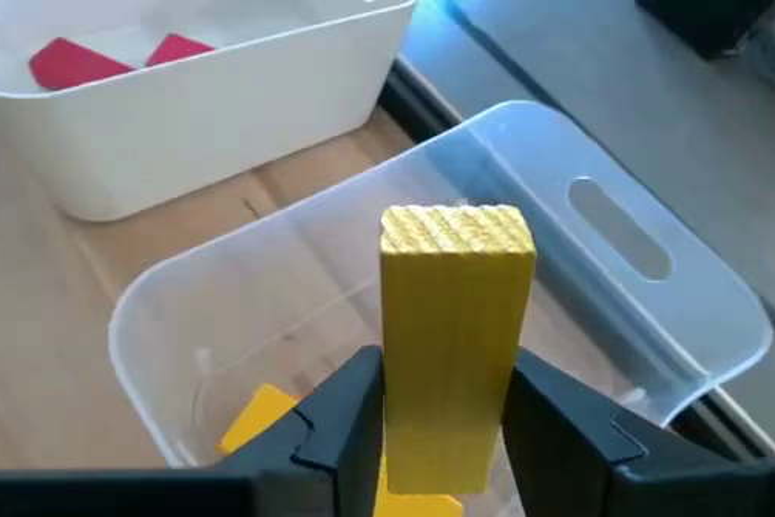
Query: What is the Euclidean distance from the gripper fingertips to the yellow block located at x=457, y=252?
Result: Approximately 42 millimeters
